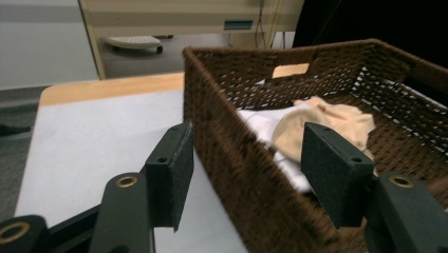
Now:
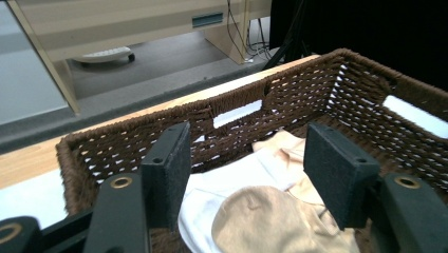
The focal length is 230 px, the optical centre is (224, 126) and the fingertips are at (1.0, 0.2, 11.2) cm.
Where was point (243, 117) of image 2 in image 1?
[293, 75]
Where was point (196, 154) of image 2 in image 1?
[255, 94]
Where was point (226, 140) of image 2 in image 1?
[279, 89]
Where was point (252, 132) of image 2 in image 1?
[296, 89]
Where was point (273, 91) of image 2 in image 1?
[318, 58]
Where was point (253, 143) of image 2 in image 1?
[294, 100]
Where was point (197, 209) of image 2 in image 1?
[259, 124]
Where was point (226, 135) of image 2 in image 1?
[279, 85]
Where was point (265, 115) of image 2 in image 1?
[308, 78]
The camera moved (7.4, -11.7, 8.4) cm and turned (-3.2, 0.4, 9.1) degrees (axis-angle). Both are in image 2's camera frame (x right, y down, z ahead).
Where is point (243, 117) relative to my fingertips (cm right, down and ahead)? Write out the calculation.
Same point in image 1: (293, 75)
Lens distortion: small
Without the rotation = (293, 75) rotated by (3.2, -0.4, -9.1) degrees = (282, 51)
Disparity in y = 51 - 117 = -66 px
Pixels from centre = 51 - 126 = -75 px
Depth = (focal length * move down - pixels from centre * move ahead) / disparity = (230 * (-11.7) - (-75) * 8.4) / (-66) = (-2691 - (-630)) / (-66) = -2061 / (-66) = 31.2 cm
Right of the camera = (x - centre x) * depth / focal length = (243 - 224) * 31.2 / 230 = 2.6 cm
Down from the camera = (y - centre y) * depth / focal length = (117 - 126) * 31.2 / 230 = -1.2 cm
From the fingertips = (right, down, depth) - fingertips = (2.6, -1.2, 31.2) - (1.0, 0.2, 11.2) = (1.6, -1.4, 20.0) cm
Between the fingers? no
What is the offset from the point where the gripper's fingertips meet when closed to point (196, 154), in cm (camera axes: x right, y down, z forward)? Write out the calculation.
Same point in image 1: (255, 94)
Lens distortion: small
Without the rotation = (255, 94) rotated by (3.2, -0.4, -9.1) degrees = (247, 76)
Disparity in y = 76 - 154 = -78 px
Pixels from centre = 76 - 126 = -50 px
Depth = (focal length * move down - pixels from centre * move ahead) / disparity = (230 * (-11.7) - (-50) * 8.4) / (-78) = (-2691 - (-420)) / (-78) = -2271 / (-78) = 29.1 cm
Right of the camera = (x - centre x) * depth / focal length = (196 - 224) * 29.1 / 230 = -3.5 cm
Down from the camera = (y - centre y) * depth / focal length = (154 - 126) * 29.1 / 230 = 3.5 cm
From the fingertips = (right, down, depth) - fingertips = (-3.5, 3.5, 29.1) - (1.0, 0.2, 11.2) = (-4.5, 3.3, 17.9) cm
Between the fingers? no
